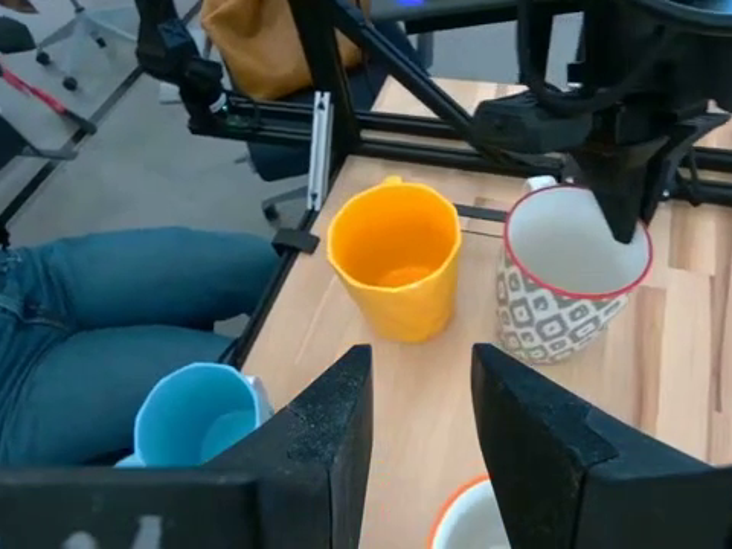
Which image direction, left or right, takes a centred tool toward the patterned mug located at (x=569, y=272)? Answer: right
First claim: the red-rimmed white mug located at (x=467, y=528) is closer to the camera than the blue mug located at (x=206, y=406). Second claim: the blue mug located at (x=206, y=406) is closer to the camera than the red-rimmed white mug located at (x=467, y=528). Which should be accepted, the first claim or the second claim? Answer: the first claim
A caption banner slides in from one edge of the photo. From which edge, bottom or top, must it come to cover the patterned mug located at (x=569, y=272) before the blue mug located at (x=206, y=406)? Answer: top
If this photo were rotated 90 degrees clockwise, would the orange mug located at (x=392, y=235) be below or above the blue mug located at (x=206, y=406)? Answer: below
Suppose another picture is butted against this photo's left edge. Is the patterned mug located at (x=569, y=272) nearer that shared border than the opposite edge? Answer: no
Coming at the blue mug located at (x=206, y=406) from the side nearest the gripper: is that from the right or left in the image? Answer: right
